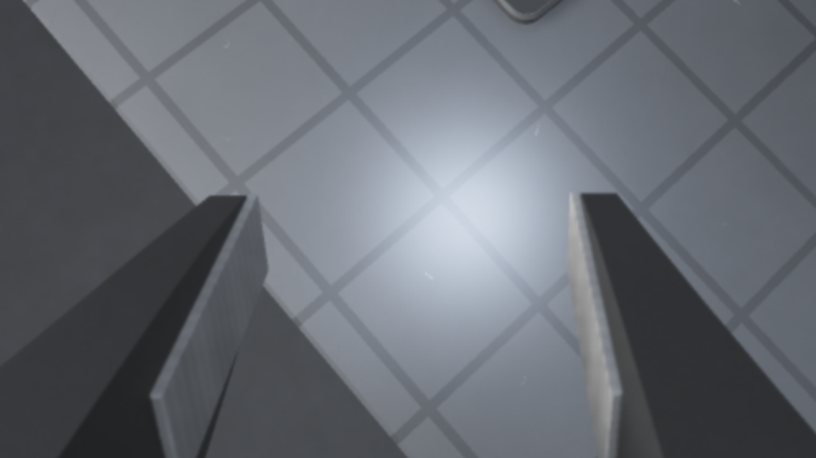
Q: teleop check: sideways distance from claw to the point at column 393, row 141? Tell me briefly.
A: My estimate is 2.6 cm left.
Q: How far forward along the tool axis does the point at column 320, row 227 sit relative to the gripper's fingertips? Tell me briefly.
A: Roughly 17.9 cm ahead of the tips.
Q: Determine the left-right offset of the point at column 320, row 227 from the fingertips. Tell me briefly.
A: Best guess: 5.4 cm left.
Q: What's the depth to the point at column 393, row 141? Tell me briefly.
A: Approximately 34.8 cm.
